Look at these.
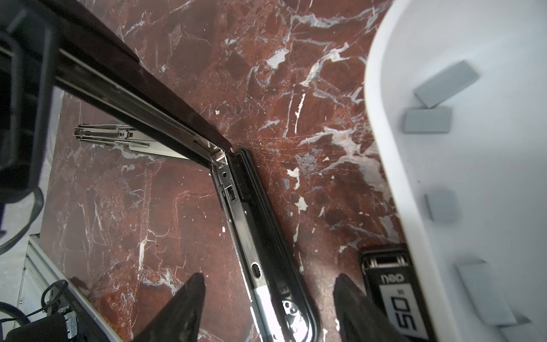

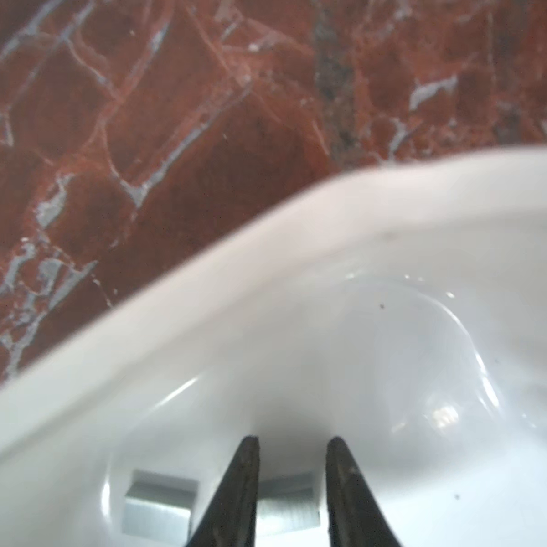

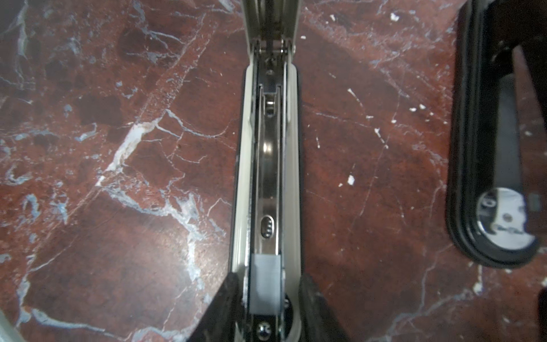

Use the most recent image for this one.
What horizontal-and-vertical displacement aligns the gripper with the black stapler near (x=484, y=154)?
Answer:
12.0 cm right, 4.9 cm up
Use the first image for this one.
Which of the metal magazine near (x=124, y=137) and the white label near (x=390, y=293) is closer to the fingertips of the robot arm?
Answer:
the white label
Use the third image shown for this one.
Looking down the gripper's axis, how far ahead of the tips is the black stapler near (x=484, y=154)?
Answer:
around 3.5 cm
